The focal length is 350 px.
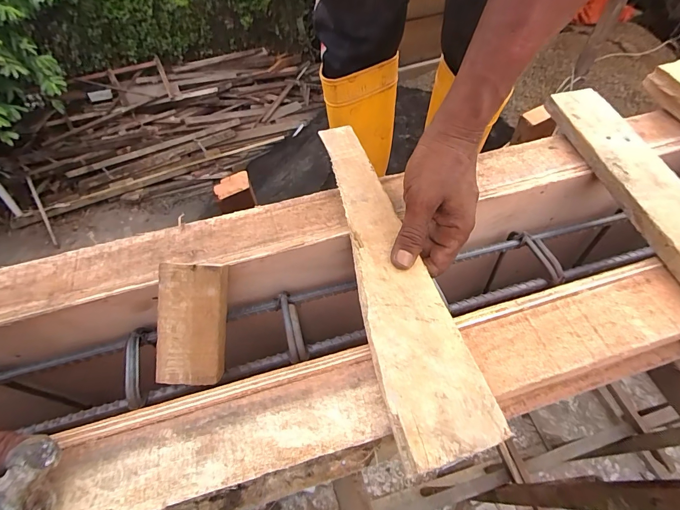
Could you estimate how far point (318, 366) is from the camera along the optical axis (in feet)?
0.91

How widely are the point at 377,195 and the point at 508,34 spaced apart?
163 mm

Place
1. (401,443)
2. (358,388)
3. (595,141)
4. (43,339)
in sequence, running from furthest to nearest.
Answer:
(595,141), (43,339), (358,388), (401,443)

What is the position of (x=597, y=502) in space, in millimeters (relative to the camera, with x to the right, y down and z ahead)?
(600, 576, 819)

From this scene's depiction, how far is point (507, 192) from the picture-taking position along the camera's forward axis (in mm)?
372

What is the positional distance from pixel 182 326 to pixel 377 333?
16.1 centimetres

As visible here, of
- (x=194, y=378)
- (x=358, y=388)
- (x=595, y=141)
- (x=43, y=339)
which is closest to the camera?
(x=358, y=388)

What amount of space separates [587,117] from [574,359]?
296mm

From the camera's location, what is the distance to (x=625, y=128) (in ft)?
1.27

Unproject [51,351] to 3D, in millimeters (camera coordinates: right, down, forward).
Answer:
(-288, 97, 351)

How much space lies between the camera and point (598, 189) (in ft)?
1.35

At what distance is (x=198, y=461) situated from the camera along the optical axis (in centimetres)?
24.3

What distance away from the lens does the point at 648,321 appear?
11.39 inches

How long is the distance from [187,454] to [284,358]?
0.367 ft

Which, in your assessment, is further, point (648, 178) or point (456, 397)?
point (648, 178)

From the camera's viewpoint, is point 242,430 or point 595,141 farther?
point 595,141

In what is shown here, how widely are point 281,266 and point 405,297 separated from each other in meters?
0.13

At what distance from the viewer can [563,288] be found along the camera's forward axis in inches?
12.29

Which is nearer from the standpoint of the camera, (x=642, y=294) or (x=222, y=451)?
(x=222, y=451)

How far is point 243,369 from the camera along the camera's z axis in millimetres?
328

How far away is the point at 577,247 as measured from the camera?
52.6cm

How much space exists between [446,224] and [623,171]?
0.703ft

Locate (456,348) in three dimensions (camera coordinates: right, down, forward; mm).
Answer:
(88, 70, 266)
